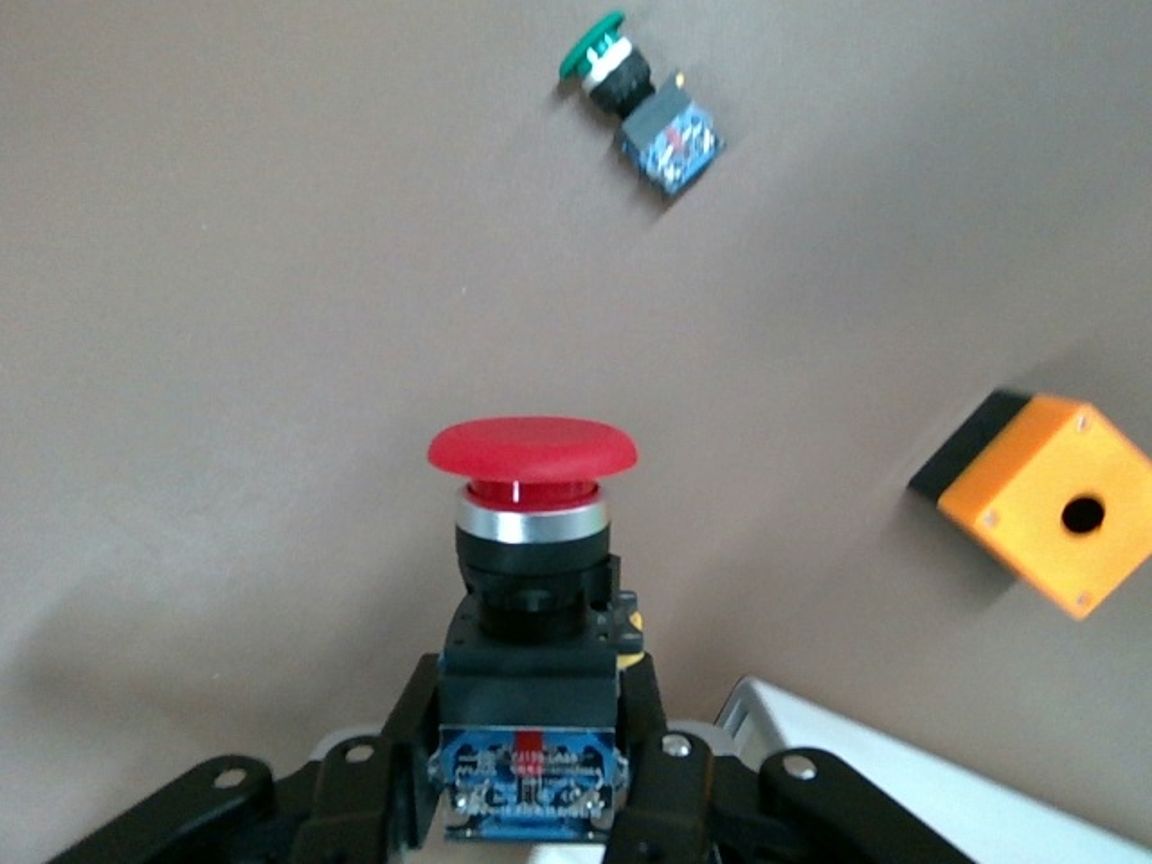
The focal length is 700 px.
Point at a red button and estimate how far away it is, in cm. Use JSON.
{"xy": [526, 522], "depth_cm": 12.8}
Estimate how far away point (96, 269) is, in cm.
34.3
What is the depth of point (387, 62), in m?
0.329
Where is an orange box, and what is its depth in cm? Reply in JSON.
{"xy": [1053, 506], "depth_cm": 31.7}
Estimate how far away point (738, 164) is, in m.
0.343
